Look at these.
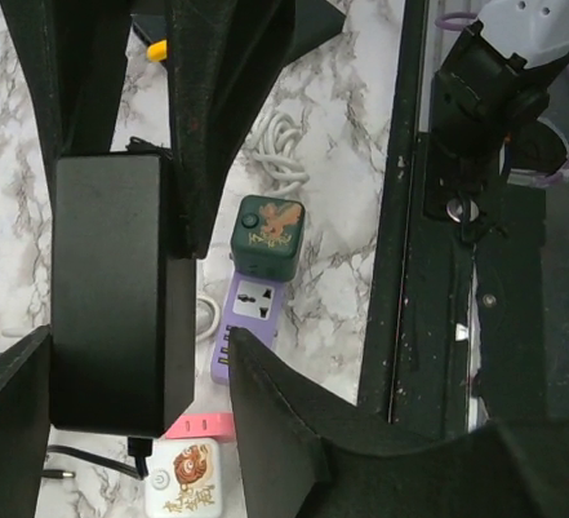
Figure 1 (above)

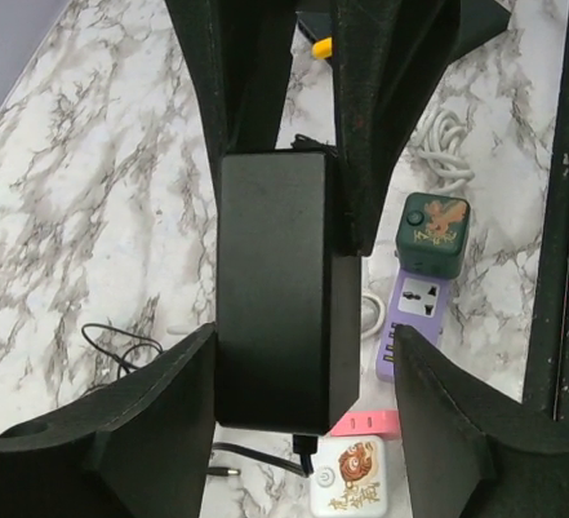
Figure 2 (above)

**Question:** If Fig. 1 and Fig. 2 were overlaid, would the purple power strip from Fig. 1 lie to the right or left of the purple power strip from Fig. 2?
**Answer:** Left

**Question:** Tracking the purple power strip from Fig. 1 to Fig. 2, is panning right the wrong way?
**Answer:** No

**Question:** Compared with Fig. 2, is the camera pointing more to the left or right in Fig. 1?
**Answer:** Right

